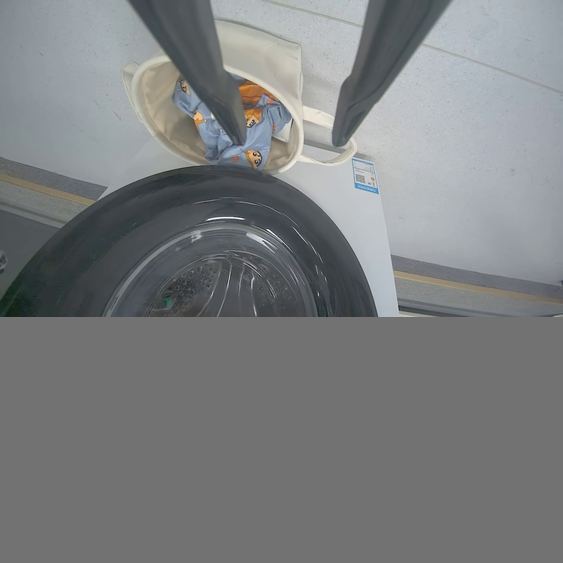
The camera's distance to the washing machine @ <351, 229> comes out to 0.500 m.
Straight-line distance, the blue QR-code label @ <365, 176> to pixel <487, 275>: 1.405 m.
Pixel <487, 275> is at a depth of 1.241 m.
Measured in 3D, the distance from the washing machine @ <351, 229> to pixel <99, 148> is 1.098 m.
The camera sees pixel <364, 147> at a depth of 0.694 m.
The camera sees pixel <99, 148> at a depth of 0.954 m.
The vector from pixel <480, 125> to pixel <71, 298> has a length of 0.946 m.
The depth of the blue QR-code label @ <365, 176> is 0.632 m.
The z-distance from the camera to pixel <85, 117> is 0.826 m.
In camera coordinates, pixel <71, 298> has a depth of 0.291 m.
